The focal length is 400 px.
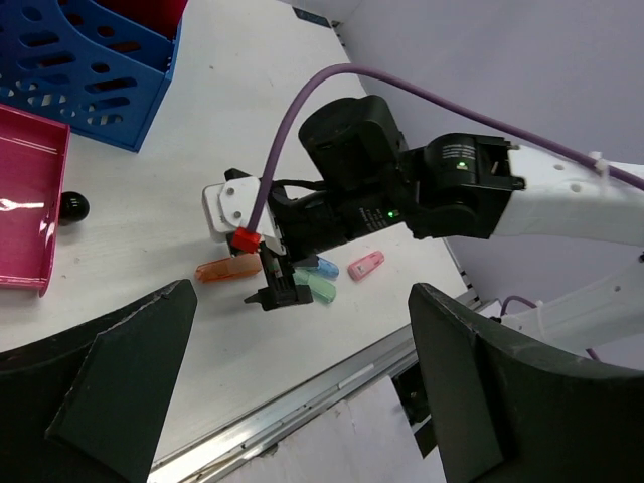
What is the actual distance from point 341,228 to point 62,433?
289 millimetres

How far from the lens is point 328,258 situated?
0.588 metres

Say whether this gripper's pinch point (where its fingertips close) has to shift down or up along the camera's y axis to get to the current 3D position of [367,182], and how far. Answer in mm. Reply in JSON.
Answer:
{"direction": "up", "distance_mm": 67}

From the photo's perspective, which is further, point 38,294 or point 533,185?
point 38,294

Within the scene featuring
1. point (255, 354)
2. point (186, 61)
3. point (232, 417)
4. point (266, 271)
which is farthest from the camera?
point (186, 61)

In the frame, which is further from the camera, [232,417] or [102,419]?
[232,417]

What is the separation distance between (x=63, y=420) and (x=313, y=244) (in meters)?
0.293

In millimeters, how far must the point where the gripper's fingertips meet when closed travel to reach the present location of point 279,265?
207

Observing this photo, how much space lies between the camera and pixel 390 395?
0.545 metres

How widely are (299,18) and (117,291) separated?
71.1cm

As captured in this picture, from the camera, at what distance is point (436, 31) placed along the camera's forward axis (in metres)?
0.811

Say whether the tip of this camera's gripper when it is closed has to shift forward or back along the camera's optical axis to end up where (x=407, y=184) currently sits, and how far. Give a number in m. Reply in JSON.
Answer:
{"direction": "forward", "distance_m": 0.157}

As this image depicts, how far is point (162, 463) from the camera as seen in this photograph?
0.355 meters

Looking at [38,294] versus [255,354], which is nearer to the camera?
[38,294]

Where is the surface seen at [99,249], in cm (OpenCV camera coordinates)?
(-21.9, 0.4, 39.9)

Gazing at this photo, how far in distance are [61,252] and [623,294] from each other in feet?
1.816

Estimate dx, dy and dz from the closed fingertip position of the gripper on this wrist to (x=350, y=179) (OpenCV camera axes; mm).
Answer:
(34, -69, 166)

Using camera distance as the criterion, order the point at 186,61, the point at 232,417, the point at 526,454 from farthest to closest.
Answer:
the point at 186,61 > the point at 232,417 > the point at 526,454

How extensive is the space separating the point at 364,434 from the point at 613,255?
1.748 feet

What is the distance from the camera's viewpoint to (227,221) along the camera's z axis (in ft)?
0.966

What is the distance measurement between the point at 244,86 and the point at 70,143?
11.72 inches

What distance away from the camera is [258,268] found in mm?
492

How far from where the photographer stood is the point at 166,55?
41.2 centimetres

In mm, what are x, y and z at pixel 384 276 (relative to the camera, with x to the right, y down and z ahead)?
(116, 51, 650)

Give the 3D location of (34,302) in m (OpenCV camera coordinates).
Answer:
(-0.249, 0.051, 0.347)

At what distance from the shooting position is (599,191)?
0.290 m

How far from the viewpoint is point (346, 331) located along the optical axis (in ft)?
1.807
